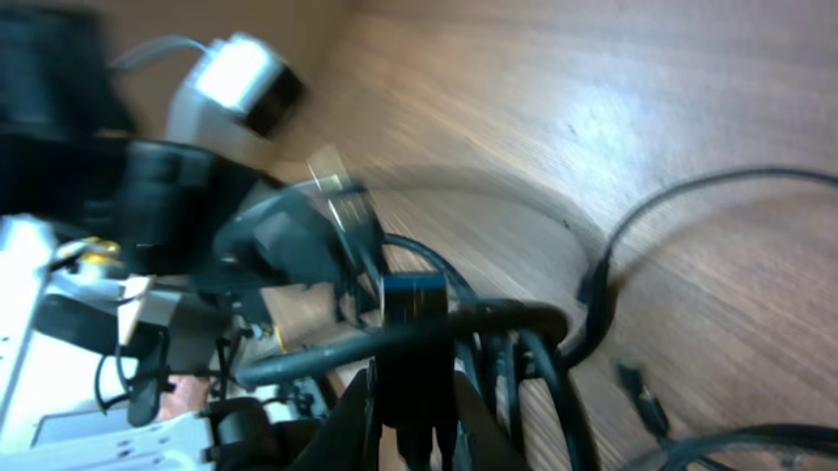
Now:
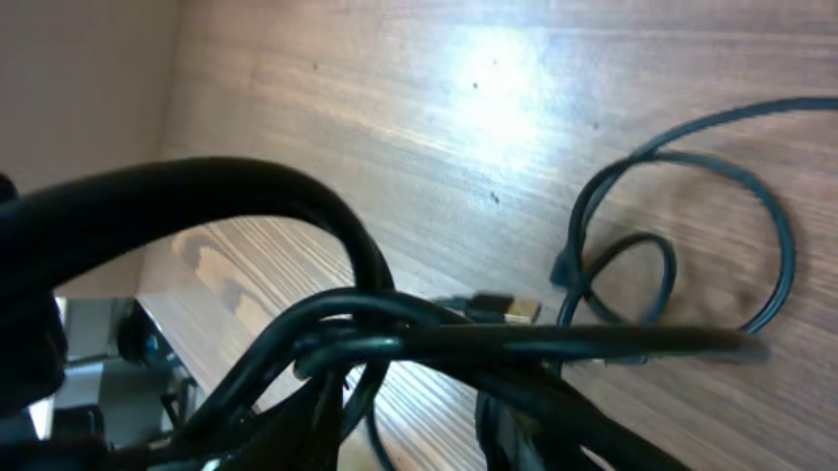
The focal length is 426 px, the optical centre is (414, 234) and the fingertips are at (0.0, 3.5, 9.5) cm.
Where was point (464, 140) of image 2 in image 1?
[552, 171]
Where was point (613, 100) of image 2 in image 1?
[681, 166]
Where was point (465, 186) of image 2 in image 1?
[544, 210]
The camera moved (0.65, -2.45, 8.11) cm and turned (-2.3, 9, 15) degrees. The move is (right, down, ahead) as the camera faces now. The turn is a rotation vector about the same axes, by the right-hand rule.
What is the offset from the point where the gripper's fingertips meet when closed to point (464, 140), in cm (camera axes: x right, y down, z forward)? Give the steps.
Match in image 1: (552, 171)
Lens distortion: small
With the camera's turn undone = (552, 171) rotated by (2.3, -9, -15) degrees = (460, 132)
Parallax in y = 132 - 140 = -8 px, too small to triangulate
Estimated depth ≈ 32.0 cm
Right of the camera = (x - centre x) * depth / focal length = (464 - 414) * 32.0 / 426 = 3.8 cm
Down from the camera = (y - centre y) * depth / focal length = (140 - 234) * 32.0 / 426 = -7.1 cm
Offset = (right, down, depth) - fingertips = (3.8, -7.1, 32.0) - (0.0, 3.5, 9.5) = (3.8, -10.6, 22.5) cm
Would closing now pinch that exact spot? no
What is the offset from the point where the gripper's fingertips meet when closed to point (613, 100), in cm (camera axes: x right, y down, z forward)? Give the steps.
Match in image 1: (681, 166)
Lens distortion: small
With the camera's turn undone = (681, 166) rotated by (2.3, -9, -15) degrees = (572, 100)
Parallax in x = 572 - 613 = -41 px
Pixels from centre = 572 - 414 = 158 px
Depth = (focal length * move right - pixels from centre * move ahead) / parallax = (426 * 0.65 - 158 * 8.11) / (-41) = (276.9 - 1281.38) / (-41) = -1004.48 / (-41) = 24.5 cm
Right of the camera ≈ 11.5 cm
Down from the camera ≈ -7.8 cm
Offset = (right, down, depth) - fingertips = (11.5, -7.8, 24.5) - (0.0, 3.5, 9.5) = (11.5, -11.3, 15.0) cm
Would closing now pinch that exact spot? no
